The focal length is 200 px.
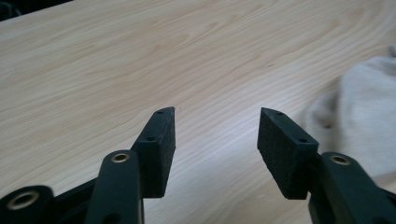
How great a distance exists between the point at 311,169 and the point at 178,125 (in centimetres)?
13.5

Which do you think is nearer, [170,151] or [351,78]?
[170,151]

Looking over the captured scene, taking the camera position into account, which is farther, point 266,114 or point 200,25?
point 200,25

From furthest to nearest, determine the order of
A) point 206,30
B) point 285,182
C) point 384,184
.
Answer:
point 206,30 → point 384,184 → point 285,182

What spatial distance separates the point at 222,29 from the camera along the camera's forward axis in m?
0.282

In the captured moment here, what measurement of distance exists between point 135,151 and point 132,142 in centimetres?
11.9

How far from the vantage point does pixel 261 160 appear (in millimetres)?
166

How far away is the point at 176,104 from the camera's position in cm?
20.8

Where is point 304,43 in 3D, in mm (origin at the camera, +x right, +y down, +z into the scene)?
(131, -85, 250)

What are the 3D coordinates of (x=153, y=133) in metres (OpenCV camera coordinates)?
(-0.018, 0.008, 0.079)

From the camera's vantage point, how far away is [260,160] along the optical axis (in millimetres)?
166

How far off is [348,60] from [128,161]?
0.852 feet

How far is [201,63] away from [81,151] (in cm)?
15.7

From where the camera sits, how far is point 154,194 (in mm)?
79

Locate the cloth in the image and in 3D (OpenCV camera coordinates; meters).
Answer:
(358, 116), at (0.146, 0.004, 0.182)

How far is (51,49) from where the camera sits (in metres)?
0.287

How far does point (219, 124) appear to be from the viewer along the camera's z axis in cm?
18.9

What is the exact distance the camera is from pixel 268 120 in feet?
0.307
